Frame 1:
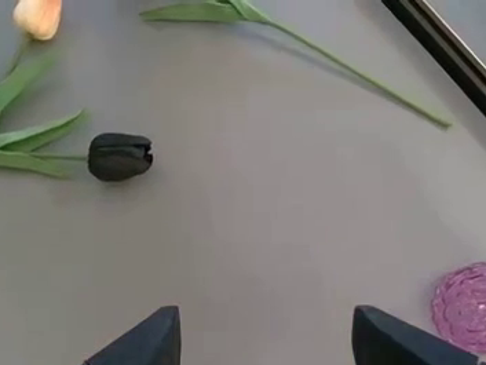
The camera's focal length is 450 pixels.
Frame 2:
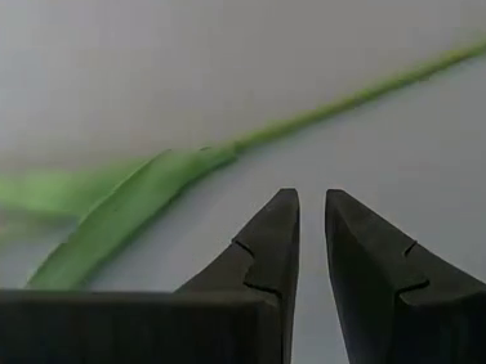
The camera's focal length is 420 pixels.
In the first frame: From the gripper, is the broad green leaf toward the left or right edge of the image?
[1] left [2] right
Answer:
[1]
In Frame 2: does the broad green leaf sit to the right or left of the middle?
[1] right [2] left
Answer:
[2]
